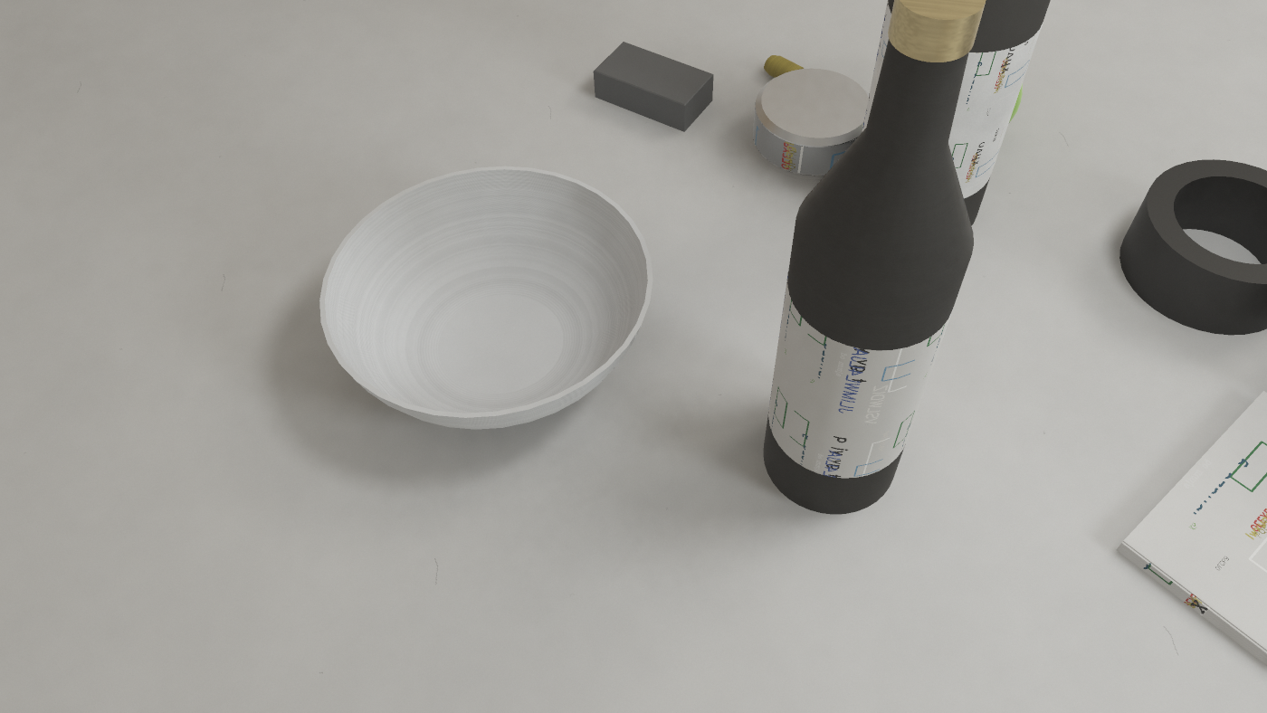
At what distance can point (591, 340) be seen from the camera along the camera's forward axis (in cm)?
62.8

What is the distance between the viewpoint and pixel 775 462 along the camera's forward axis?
56.0 centimetres

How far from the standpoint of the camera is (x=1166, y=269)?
62.2cm

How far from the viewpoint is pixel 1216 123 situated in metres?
0.749

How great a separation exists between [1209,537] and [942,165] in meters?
0.292

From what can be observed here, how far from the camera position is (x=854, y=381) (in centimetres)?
46.3

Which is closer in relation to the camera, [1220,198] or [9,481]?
[9,481]

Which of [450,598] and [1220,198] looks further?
[1220,198]

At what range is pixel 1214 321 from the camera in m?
0.624

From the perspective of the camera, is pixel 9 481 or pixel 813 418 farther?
pixel 9 481

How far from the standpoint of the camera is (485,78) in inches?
31.68

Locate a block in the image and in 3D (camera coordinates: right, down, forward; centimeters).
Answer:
[653, 86], at (1.5, -20.1, 75.2)

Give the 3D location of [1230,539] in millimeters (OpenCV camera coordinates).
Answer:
(317, 97, 537)

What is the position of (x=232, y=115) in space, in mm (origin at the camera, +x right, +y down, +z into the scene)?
(-312, -187, 785)

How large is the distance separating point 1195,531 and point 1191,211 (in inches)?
9.53

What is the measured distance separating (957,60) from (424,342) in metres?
0.387

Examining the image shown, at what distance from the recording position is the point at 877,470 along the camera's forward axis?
531 mm

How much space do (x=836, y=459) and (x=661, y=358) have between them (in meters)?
0.152
